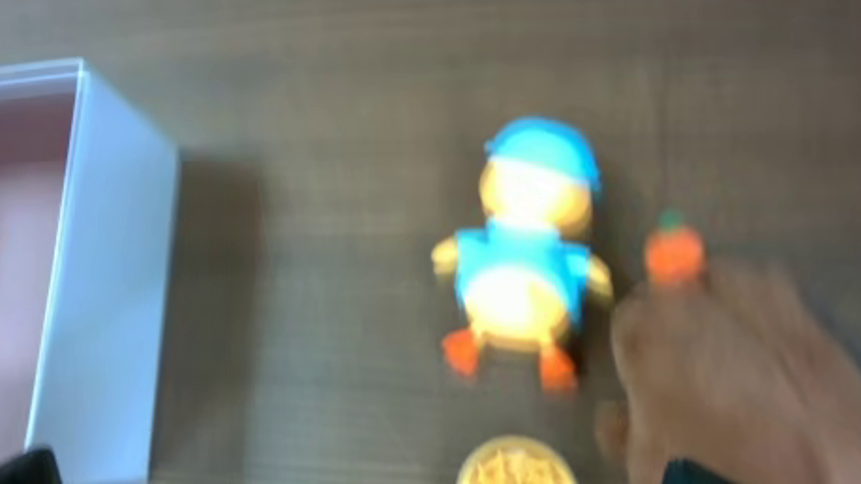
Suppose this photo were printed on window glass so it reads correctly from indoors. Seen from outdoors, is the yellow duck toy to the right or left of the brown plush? right
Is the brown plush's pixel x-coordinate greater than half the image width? yes
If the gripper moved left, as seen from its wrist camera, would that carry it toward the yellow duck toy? no
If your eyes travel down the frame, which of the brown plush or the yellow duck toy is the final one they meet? the brown plush
